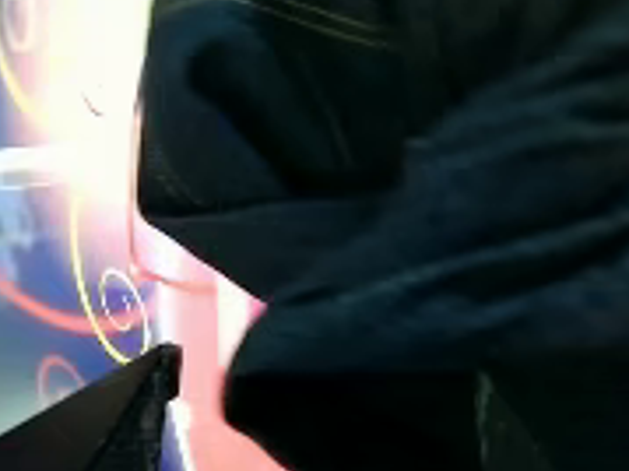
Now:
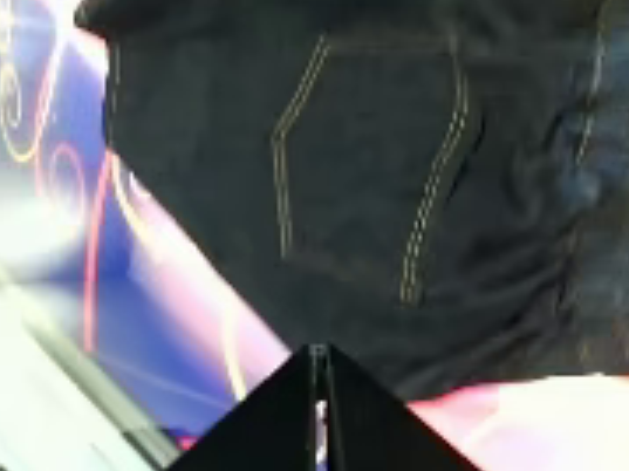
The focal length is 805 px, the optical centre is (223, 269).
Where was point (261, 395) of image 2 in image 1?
on the gripper
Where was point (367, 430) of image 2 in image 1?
on the gripper
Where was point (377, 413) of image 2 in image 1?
on the gripper
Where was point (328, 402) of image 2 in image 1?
on the gripper
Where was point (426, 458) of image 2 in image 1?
on the gripper
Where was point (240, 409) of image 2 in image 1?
on the gripper
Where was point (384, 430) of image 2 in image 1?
on the gripper
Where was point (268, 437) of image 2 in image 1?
on the gripper
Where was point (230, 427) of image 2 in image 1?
on the gripper
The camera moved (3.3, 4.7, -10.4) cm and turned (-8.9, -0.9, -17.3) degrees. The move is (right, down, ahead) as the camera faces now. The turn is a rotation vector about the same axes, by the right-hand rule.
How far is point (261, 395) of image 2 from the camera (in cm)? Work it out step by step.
Match in image 1: it moves with the camera, so can't triangulate
Estimated depth ≈ 13.6 cm
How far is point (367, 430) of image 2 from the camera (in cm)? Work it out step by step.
Match in image 1: it moves with the camera, so can't triangulate
Estimated depth ≈ 12.2 cm
